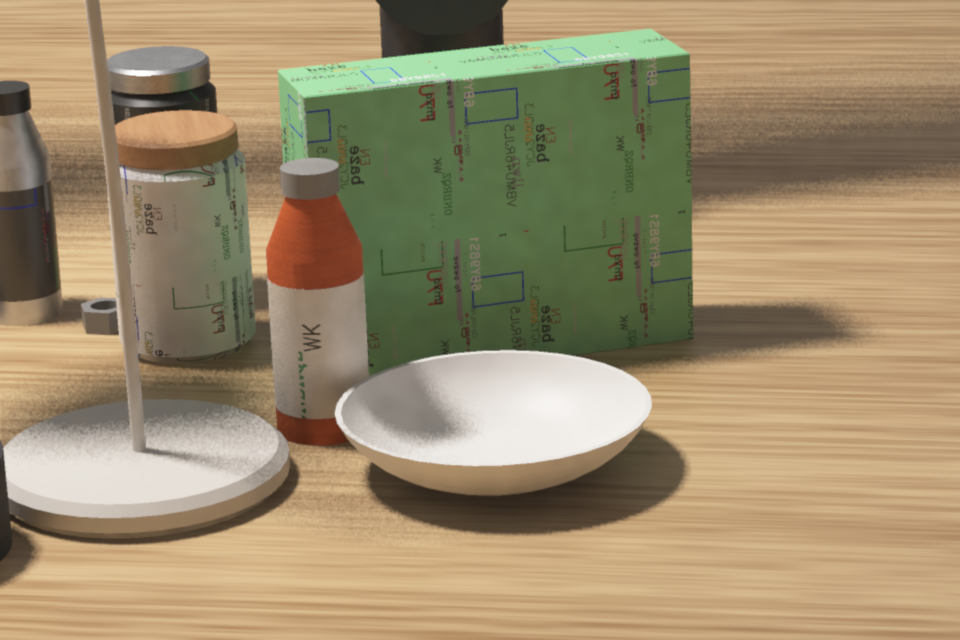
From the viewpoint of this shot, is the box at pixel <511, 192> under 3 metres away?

Yes.

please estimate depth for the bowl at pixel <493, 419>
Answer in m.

1.55 metres.

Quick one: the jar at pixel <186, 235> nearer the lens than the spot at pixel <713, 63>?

Yes.

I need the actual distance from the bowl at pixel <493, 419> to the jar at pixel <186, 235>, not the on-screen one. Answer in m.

0.21 metres.

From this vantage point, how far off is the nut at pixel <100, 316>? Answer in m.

1.71 metres.

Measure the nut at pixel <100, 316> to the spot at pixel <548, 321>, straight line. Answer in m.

0.27 metres.

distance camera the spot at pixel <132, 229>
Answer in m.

1.64 metres.

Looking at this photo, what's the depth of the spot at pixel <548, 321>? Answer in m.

1.64 metres.

